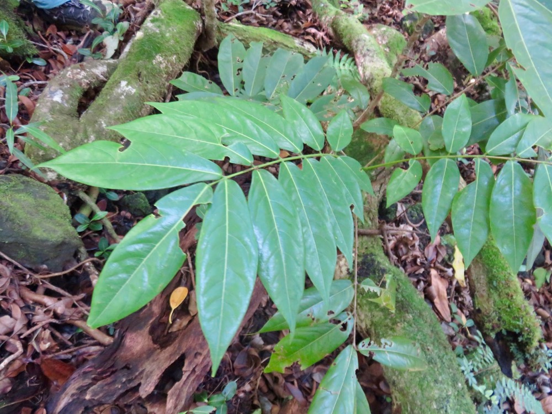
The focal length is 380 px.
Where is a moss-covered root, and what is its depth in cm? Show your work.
Position in the image: (501, 301)
Endpoints: (479, 252), (526, 351)
Apparent size = sqrt((526 - 479)^2 + (351 - 252)^2) = 110 px
Actual size ≈ 16.6 cm
Distance from the camera = focal length * actual size / apparent size = 380 * 16.6 / 110 = 57.3 cm
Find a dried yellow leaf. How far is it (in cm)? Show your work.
Position in the image: (458, 267)
Endpoints: (455, 245), (462, 287)
Apparent size = sqrt((462 - 455)^2 + (287 - 245)^2) = 43 px
Actual size ≈ 6.9 cm
Distance from the camera = focal length * actual size / apparent size = 380 * 6.9 / 43 = 61.0 cm
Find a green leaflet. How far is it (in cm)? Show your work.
Position in the image: (225, 267)
Endpoints: (213, 375), (232, 181)
Apparent size = sqrt((232 - 213)^2 + (375 - 181)^2) = 195 px
Actual size ≈ 12.5 cm
Distance from the camera = focal length * actual size / apparent size = 380 * 12.5 / 195 = 24.4 cm
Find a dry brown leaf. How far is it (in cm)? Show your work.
Position in the image: (440, 295)
Endpoints: (434, 269), (446, 321)
Apparent size = sqrt((446 - 434)^2 + (321 - 269)^2) = 53 px
Actual size ≈ 8.6 cm
Distance from the camera = focal length * actual size / apparent size = 380 * 8.6 / 53 = 61.7 cm
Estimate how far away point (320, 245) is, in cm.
27.2
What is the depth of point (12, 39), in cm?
58.8
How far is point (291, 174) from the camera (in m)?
0.291
